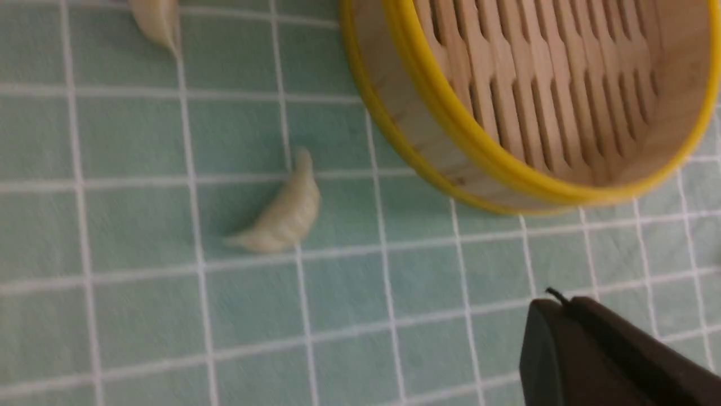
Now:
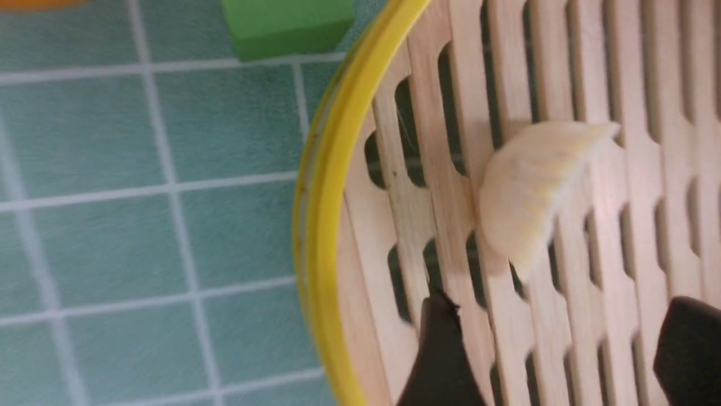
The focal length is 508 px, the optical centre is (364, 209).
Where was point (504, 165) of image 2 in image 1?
out of view
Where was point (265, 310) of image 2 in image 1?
[322, 48]
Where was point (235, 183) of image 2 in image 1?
out of view
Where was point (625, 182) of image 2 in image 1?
out of view
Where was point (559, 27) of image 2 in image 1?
out of view
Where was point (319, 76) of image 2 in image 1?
out of view
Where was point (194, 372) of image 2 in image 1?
[278, 78]
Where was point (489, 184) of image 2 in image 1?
out of view
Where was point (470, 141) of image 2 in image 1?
out of view
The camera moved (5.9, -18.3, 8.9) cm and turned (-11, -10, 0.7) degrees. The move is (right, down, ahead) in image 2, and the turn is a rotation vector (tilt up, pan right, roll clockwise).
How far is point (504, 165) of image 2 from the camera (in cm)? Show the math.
In image 1: out of view, so can't triangulate
Estimated depth ≈ 15.6 cm
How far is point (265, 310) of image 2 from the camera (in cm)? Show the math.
In image 1: (322, 48)
Lens distortion: small
With the camera's turn undone = (322, 48) rotated by (11, 10, -0.7) degrees = (409, -68)
Disparity in y = -68 − 310 = -378 px
Pixels from centre = -68 − 209 = -277 px
Depth = (focal length × move down − pixels from centre × move ahead) / disparity = (508 × (-18.3) − (-277) × 8.9) / (-378) = (-9296.4 − (-2465.3)) / (-378) = -6831.1 / (-378) = 18.1 cm
